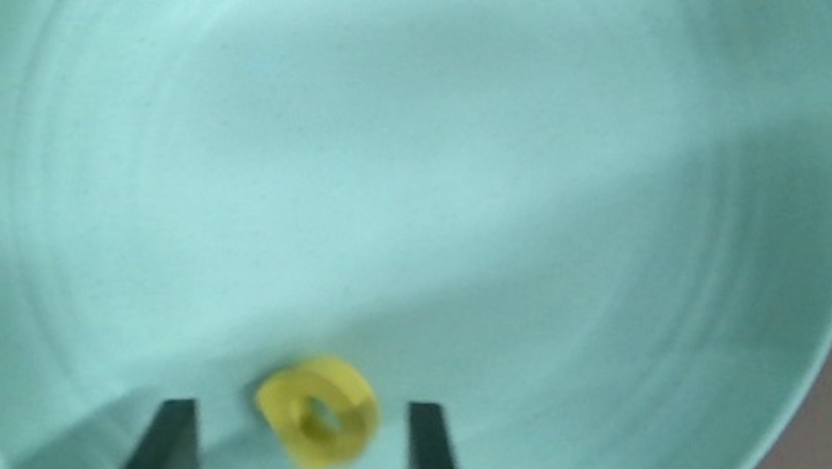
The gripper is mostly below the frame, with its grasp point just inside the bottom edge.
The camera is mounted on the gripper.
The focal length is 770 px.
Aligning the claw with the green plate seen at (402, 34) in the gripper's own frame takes 2.1 centimetres right and 8.8 centimetres up.
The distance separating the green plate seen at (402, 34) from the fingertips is 9.2 centimetres.
